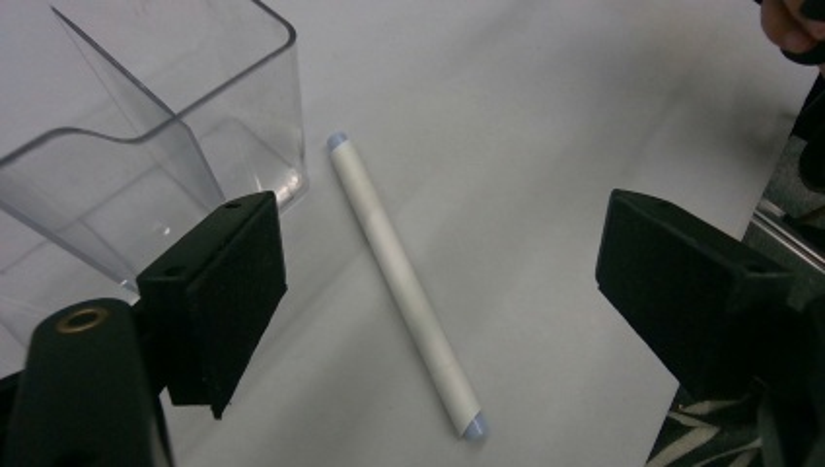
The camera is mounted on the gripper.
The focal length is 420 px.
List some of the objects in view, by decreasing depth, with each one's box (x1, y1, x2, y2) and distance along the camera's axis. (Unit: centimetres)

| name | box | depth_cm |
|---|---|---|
| clear plastic container | [0, 0, 307, 319] | 20.0 |
| white marker pen | [327, 132, 488, 440] | 16.1 |

